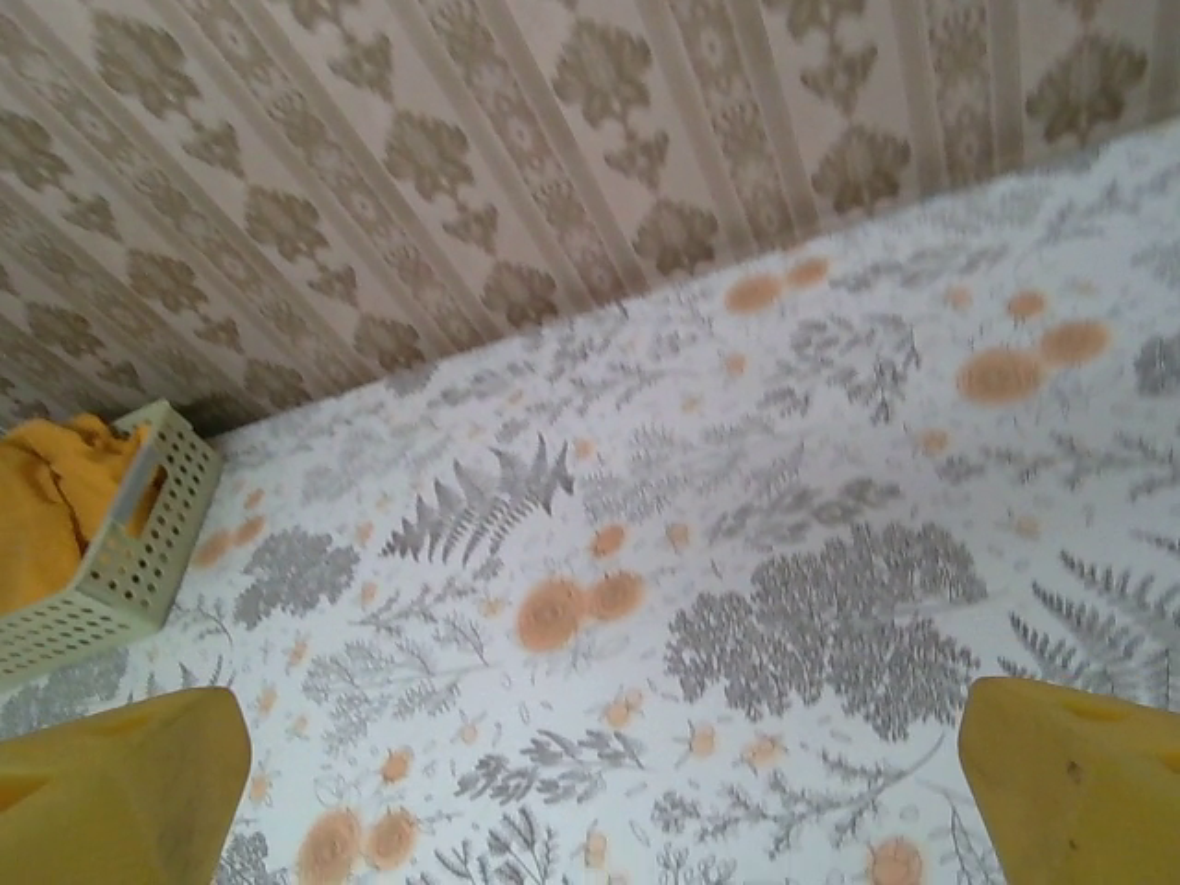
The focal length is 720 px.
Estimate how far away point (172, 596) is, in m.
0.596
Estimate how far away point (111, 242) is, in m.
0.596
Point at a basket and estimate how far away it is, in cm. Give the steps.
Position in the image: (120, 554)
Opposite edges: (50, 672), (193, 431)
Size in pixels = √((193 - 50)² + (672 - 431)²) = 280 px
Physical size ≈ 23.2 cm
Depth = focal length × physical size / size in pixels = 720 × 23.2 / 280 = 59.7 cm
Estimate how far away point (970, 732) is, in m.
0.093
